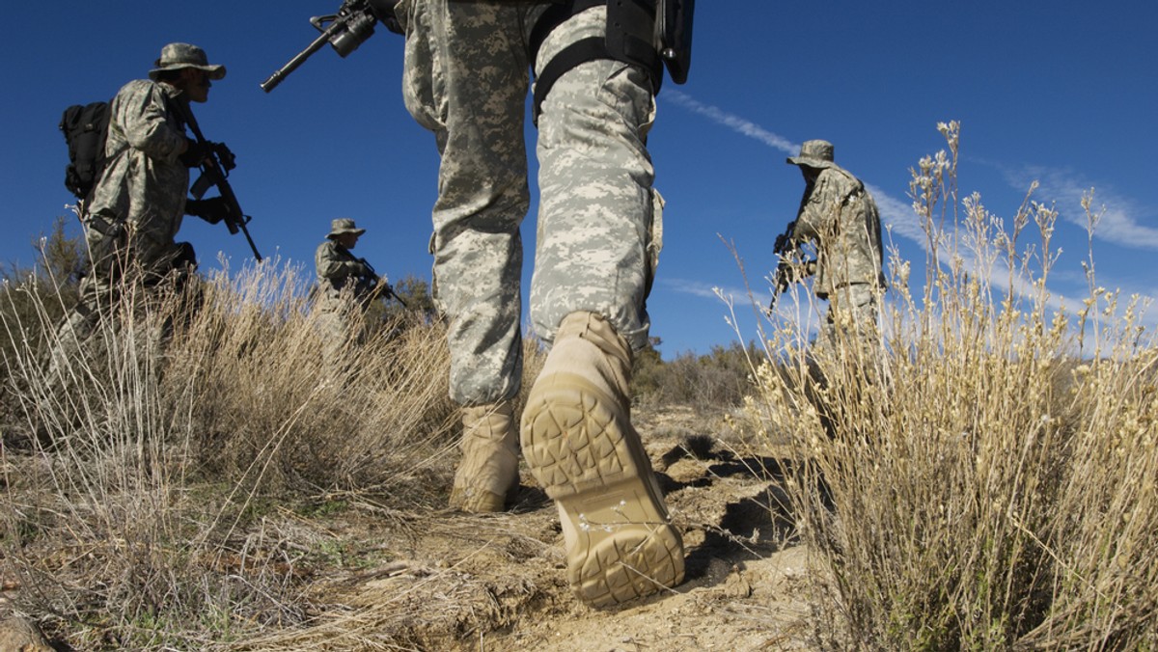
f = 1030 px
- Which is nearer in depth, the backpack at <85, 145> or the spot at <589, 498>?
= spot at <589, 498>
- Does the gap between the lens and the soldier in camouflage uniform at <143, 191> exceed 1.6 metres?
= Yes
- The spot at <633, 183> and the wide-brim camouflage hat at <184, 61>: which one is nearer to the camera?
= spot at <633, 183>
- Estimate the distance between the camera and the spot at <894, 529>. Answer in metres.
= 1.46
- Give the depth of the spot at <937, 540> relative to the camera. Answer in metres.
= 1.43
